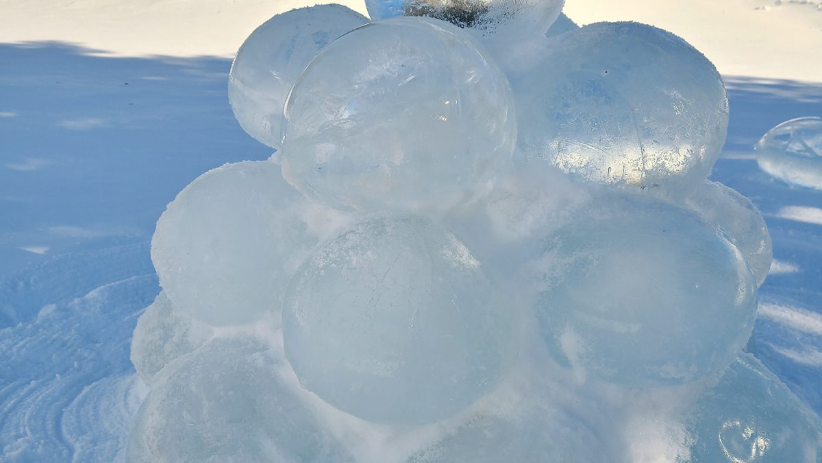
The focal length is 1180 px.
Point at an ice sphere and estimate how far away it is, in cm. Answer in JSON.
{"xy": [398, 118], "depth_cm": 97.8}
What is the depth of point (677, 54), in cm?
110.9
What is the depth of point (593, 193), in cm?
108.3
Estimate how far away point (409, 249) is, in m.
0.985
